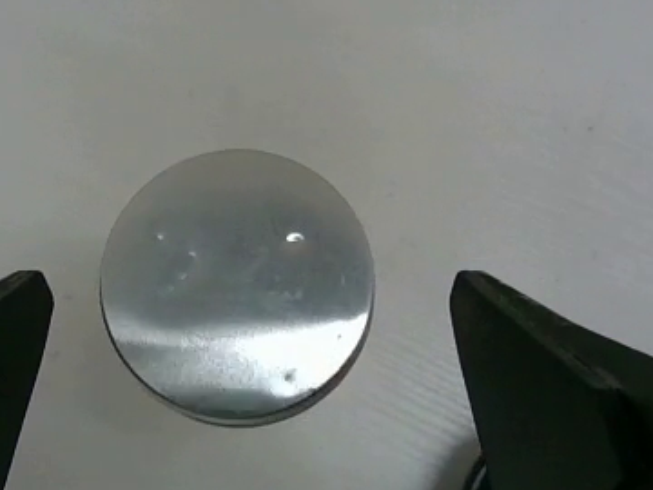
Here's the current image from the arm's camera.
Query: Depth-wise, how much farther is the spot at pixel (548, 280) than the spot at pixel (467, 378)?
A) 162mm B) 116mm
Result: A) 162mm
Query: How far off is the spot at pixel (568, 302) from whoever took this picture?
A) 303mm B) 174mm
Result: A) 303mm
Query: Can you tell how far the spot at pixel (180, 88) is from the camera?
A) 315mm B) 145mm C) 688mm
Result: A) 315mm
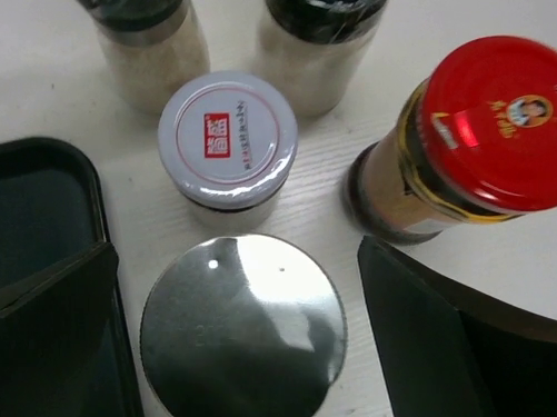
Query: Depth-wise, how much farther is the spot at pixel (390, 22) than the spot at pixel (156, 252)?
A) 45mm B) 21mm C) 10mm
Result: A) 45mm
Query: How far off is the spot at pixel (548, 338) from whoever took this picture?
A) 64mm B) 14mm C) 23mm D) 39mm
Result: A) 64mm
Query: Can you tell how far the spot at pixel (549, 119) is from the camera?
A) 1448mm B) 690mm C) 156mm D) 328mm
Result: C) 156mm
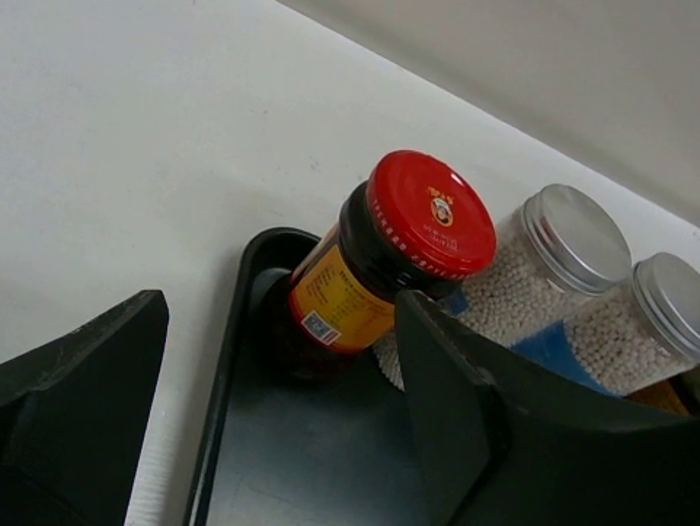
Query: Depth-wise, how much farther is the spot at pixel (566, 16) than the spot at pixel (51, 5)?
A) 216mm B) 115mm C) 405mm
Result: A) 216mm
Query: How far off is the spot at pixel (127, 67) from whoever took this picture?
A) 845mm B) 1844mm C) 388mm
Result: C) 388mm
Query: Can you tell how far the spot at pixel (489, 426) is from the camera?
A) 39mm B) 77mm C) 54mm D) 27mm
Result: B) 77mm
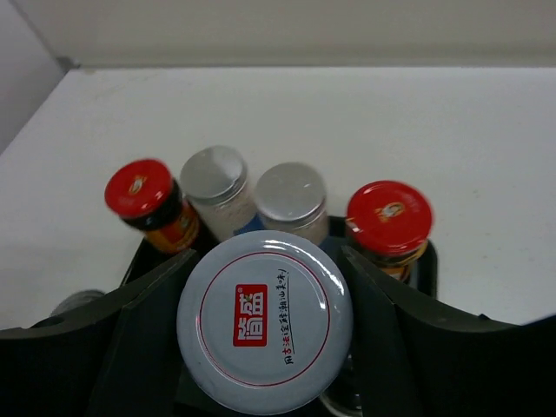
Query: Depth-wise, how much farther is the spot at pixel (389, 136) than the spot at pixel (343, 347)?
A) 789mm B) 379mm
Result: B) 379mm
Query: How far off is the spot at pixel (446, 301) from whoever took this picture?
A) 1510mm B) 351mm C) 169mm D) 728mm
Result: B) 351mm
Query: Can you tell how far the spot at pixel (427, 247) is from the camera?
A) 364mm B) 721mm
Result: A) 364mm
